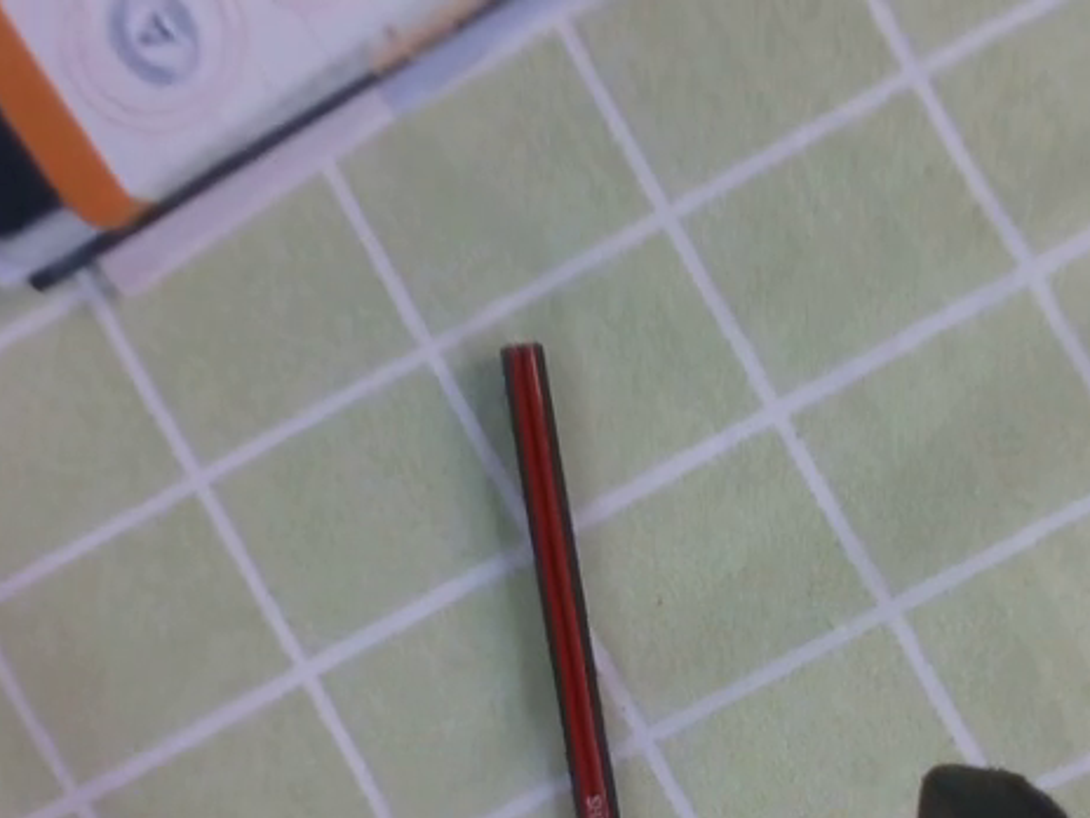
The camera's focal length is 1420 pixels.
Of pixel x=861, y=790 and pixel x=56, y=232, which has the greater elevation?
Pixel x=56, y=232
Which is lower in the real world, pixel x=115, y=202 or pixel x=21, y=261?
Pixel x=21, y=261
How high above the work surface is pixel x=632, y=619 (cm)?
0.0 cm
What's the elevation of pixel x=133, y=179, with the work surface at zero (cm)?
5.6 cm
